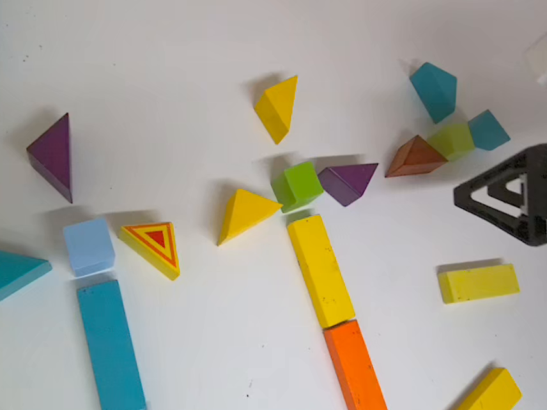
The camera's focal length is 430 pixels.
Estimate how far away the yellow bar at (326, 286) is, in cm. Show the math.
Real size ≈ 9.0 cm
Opposite edges: (303, 219), (339, 323)
Size in the image = √((339 − 303)² + (323 − 219)²) = 110 px
Distance from the camera = focal length × real size / size in the image = 430 × 9.0 / 110 = 35.2 cm
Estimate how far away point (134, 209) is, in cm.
34.4
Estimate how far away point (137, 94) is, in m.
0.369
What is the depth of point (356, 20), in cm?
47.7
